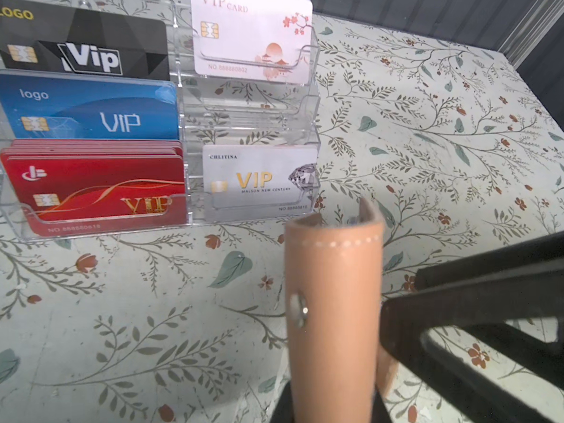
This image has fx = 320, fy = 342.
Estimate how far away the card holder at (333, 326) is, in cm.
6.8
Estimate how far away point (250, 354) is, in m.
0.21
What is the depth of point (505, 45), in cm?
65.6
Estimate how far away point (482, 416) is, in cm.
8.9
